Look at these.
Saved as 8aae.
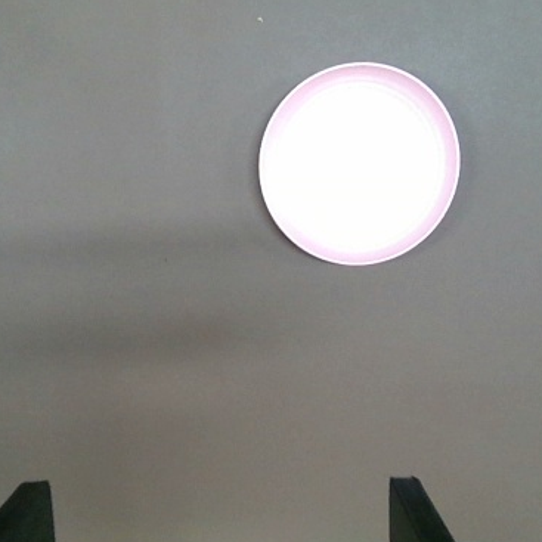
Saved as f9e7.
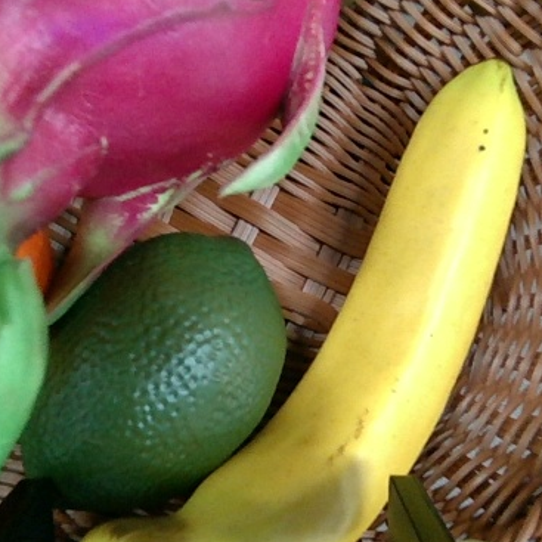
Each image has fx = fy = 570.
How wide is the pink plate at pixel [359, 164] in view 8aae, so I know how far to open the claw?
In reality, the pink plate at pixel [359, 164] in view 8aae is 19.8 cm wide.

